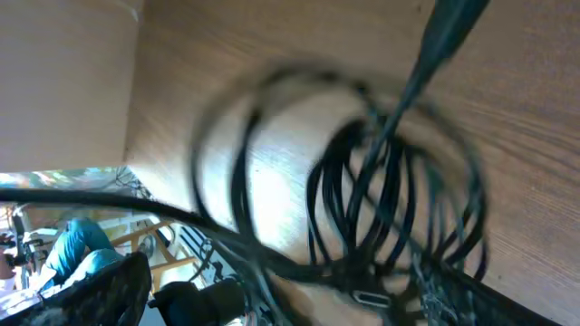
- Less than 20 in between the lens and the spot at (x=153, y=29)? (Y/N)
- N.
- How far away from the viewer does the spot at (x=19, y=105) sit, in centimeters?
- 61.2 cm.
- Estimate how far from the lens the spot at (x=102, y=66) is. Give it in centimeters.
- 68.7 cm.
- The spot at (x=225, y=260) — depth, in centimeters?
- 49.5 cm.
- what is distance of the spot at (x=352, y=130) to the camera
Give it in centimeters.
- 36.0 cm.
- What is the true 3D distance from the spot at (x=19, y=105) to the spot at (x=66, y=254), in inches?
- 48.1 in.
